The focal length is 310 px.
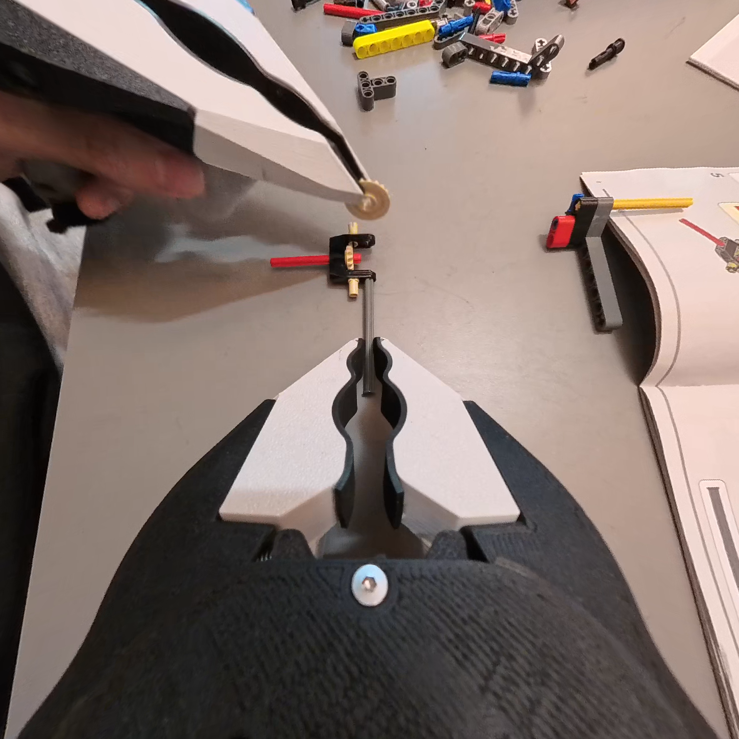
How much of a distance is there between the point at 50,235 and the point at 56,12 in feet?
0.612

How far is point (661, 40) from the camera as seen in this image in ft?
0.679

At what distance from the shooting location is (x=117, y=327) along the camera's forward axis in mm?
162

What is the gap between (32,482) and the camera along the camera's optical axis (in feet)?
0.533

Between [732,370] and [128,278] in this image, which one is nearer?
[732,370]

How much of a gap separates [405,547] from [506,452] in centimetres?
7.8

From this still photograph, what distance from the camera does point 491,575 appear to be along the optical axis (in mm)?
51

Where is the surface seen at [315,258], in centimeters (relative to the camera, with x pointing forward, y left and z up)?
(16.3, 2.8, 5.8)

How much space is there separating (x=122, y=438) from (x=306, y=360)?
9.3 cm

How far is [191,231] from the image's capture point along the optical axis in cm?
17.7

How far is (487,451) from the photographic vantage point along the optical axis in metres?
0.078

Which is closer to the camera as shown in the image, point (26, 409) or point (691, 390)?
point (691, 390)

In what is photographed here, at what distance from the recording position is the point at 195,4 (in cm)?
9.8

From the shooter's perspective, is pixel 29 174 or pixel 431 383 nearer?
pixel 431 383

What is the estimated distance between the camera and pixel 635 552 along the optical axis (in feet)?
0.419

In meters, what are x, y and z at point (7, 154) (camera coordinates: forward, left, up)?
(0.108, 0.126, 0.075)

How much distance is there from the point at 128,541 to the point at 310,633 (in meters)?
0.136
